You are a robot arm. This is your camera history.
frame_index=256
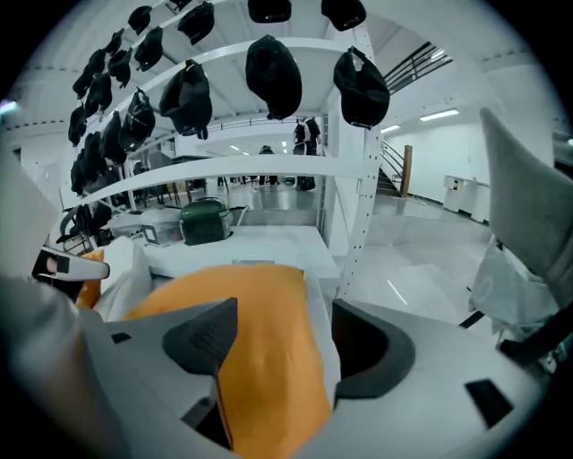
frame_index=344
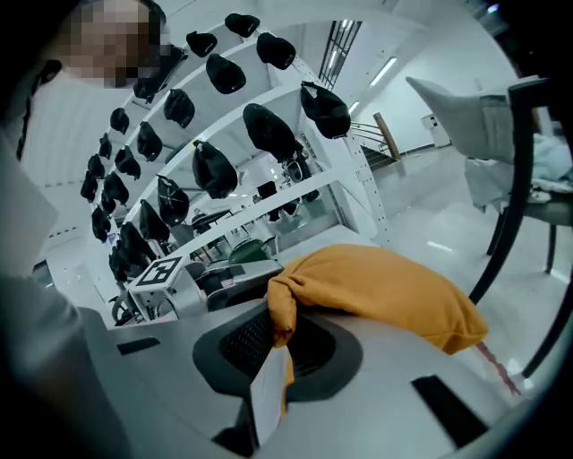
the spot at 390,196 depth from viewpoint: 104 cm.
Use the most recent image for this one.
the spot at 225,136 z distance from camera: 52 cm.
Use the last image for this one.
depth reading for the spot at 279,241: 120 cm.
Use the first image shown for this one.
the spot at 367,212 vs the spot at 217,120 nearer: The spot at 367,212.
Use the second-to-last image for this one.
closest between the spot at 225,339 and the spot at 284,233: The spot at 225,339.
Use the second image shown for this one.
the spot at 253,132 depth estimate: 39 cm.
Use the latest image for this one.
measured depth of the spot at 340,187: 91 cm.
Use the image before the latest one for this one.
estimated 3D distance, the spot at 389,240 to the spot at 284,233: 100 cm.
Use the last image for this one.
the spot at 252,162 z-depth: 101 cm.
